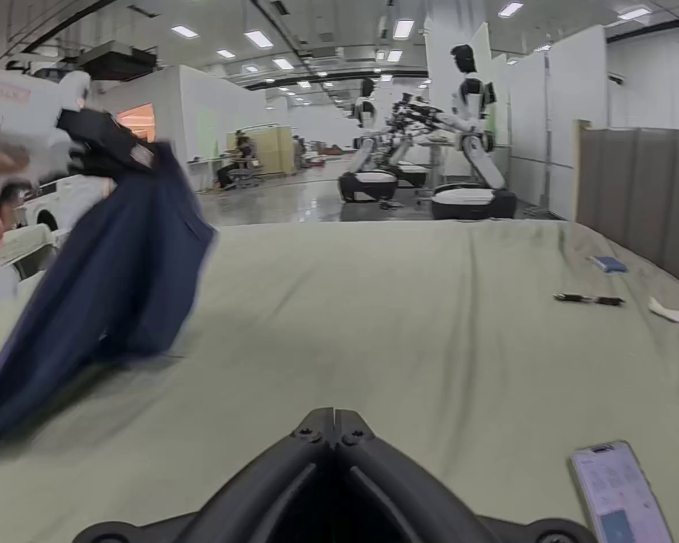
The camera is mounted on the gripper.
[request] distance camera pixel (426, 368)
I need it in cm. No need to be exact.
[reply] 37
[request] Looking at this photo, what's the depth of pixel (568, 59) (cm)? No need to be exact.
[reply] 204
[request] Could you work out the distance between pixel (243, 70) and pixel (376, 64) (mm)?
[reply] 3431
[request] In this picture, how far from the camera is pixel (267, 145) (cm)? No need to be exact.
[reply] 726
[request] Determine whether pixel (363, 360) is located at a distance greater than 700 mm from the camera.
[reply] no
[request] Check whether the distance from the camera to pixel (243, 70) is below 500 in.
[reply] yes
